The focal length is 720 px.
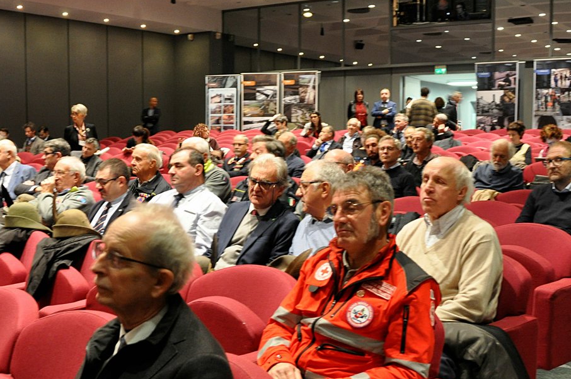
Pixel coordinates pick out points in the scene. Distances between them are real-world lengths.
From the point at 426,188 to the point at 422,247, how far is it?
0.28 m

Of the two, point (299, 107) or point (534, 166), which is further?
point (299, 107)

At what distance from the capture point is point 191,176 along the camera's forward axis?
4776mm

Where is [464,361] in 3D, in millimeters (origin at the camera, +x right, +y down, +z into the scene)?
(698, 671, 2794)

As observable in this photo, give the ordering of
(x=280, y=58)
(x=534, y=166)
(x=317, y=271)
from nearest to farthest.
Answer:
(x=317, y=271) < (x=534, y=166) < (x=280, y=58)

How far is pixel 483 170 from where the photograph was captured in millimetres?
7328

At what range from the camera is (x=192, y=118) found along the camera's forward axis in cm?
2010

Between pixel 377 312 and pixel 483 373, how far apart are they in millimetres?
675

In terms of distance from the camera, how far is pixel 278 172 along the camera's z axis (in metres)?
4.13

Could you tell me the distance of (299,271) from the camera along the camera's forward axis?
3140mm

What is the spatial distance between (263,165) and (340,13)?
14345 mm

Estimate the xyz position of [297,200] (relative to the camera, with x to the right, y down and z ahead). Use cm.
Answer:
(9, 8, 514)

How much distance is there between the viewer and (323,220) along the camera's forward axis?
382 cm

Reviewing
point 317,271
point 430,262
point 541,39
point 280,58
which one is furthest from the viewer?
point 280,58

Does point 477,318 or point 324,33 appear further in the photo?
point 324,33

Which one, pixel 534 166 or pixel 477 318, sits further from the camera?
pixel 534 166

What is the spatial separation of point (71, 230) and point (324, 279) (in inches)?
73.6

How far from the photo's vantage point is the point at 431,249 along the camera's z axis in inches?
129

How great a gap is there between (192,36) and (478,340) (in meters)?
18.1

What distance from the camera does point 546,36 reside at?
15352 mm

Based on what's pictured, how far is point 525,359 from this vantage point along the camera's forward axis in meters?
3.20

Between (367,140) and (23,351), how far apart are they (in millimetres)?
4796

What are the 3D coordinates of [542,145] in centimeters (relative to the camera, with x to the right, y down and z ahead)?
(371, -62, 1059)
